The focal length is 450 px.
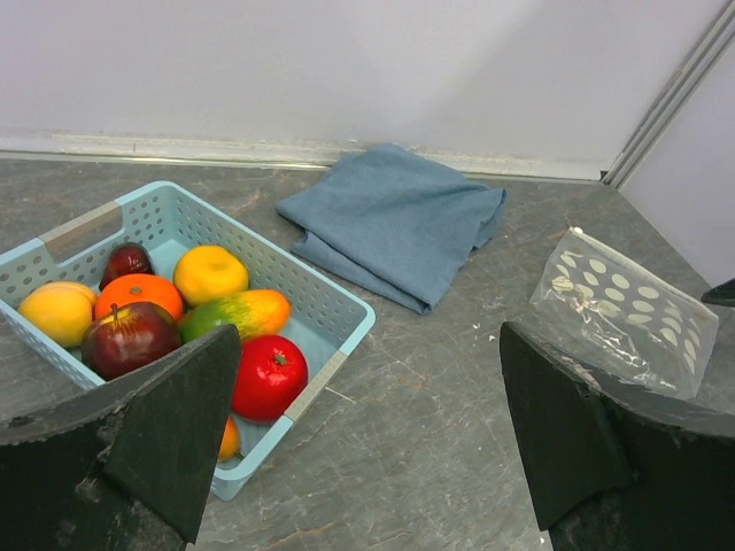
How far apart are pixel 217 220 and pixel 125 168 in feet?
0.788

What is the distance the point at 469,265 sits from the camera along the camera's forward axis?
659 millimetres

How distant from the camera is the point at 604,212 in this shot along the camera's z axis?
0.874m

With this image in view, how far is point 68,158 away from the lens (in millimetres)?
612

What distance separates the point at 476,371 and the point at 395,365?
10.0 centimetres

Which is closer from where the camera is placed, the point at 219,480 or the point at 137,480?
the point at 137,480

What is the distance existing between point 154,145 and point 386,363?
1.565 feet

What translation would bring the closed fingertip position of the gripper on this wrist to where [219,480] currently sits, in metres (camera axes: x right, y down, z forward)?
(-0.109, 0.129, 0.171)

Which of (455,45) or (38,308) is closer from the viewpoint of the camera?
(38,308)

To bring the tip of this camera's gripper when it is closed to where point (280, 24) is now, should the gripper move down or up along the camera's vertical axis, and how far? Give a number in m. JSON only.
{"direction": "up", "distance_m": 0.359}

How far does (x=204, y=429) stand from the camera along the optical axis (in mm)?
116

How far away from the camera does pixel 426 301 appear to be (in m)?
0.558

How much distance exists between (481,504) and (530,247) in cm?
43.3

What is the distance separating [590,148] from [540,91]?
22.1 centimetres

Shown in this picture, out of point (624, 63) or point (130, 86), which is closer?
point (130, 86)

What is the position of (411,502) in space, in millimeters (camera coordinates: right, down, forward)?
(34, 209, 409)

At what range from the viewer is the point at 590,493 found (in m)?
0.087

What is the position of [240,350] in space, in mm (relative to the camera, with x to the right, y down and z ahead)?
(-45, 25, 149)

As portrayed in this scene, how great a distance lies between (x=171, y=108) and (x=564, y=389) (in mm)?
694

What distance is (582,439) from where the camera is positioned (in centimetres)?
8.9

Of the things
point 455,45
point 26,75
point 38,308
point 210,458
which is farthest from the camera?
point 455,45

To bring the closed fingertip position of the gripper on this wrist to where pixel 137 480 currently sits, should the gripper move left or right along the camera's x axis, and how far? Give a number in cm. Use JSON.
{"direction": "left", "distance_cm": 4.2}

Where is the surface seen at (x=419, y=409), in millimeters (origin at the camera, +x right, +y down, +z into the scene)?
(48, 143, 477)

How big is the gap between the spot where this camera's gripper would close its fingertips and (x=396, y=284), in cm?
42.2

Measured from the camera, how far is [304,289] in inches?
18.77

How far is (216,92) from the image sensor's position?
25.44 inches

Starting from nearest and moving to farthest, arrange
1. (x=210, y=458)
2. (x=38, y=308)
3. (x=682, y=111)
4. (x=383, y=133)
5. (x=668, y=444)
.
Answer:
1. (x=668, y=444)
2. (x=210, y=458)
3. (x=38, y=308)
4. (x=383, y=133)
5. (x=682, y=111)
